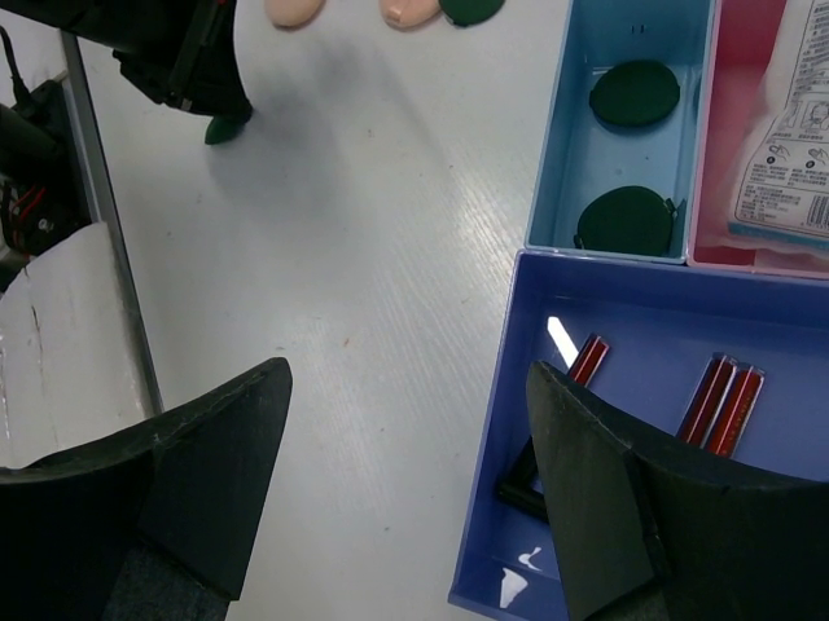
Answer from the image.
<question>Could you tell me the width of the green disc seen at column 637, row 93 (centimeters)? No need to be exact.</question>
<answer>5 centimeters</answer>
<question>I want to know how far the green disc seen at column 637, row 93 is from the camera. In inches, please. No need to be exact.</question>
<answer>13 inches</answer>
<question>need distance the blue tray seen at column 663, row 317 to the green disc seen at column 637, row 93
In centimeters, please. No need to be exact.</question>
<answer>14 centimeters</answer>
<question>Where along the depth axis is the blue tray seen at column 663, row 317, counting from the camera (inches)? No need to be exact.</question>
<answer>11 inches</answer>
